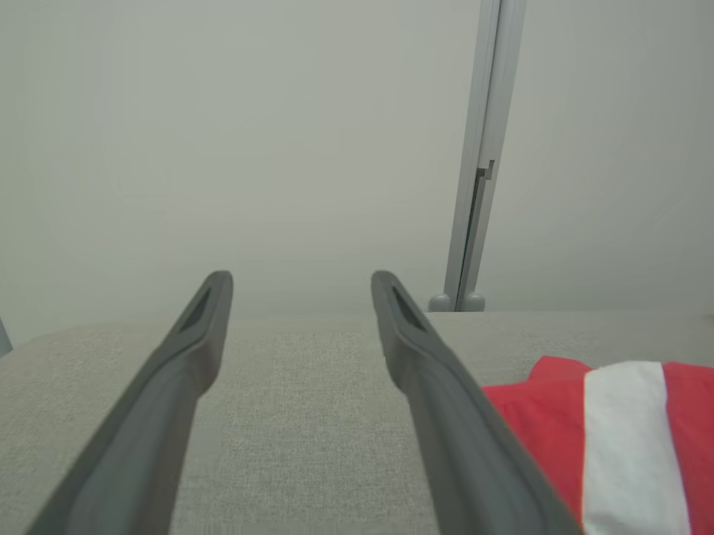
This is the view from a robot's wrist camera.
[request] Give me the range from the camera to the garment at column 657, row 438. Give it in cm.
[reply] 18.5 centimeters
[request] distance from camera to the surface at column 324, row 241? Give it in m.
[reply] 0.684 meters
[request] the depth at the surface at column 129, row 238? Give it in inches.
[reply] 25.5 inches
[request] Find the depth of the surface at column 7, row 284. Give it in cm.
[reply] 66.2 centimeters
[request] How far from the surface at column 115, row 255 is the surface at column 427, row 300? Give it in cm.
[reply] 62.3 centimeters
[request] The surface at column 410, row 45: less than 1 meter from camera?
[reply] yes
